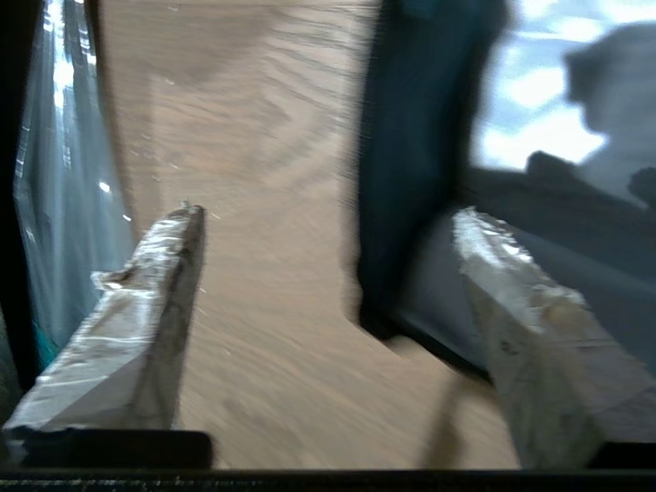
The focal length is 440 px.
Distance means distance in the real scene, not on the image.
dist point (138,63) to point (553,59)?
About 33 cm.
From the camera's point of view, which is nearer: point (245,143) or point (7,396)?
point (245,143)
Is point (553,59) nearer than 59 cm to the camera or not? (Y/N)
Y
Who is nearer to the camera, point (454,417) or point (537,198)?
That would be point (537,198).
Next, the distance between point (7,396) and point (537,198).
Roughly 54 cm.
